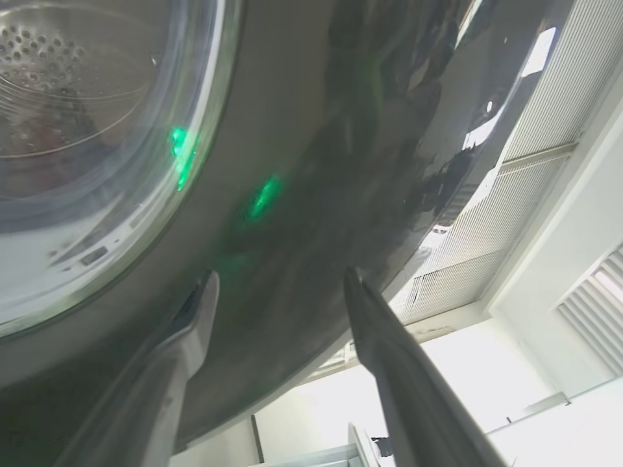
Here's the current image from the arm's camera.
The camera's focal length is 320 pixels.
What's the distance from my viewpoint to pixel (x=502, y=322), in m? That's 2.745 m.
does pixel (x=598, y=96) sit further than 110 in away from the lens no
